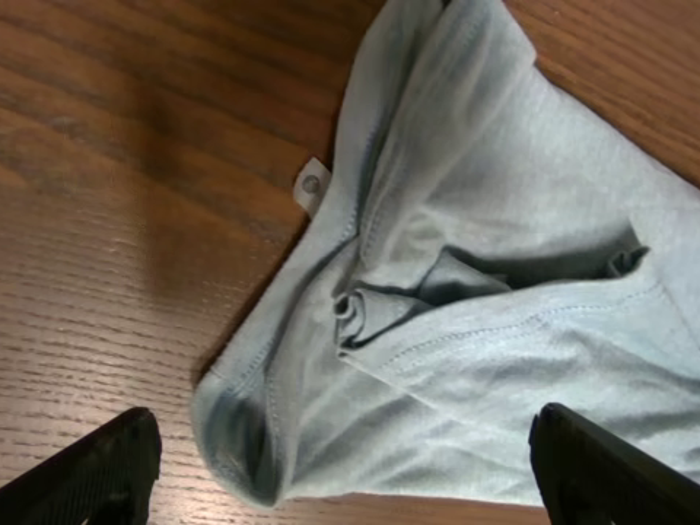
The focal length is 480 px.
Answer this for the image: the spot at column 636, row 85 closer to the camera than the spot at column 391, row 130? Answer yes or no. No.
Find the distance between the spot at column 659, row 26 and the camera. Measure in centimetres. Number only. 20.5
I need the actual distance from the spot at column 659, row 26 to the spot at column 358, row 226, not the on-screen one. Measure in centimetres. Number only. 16.2
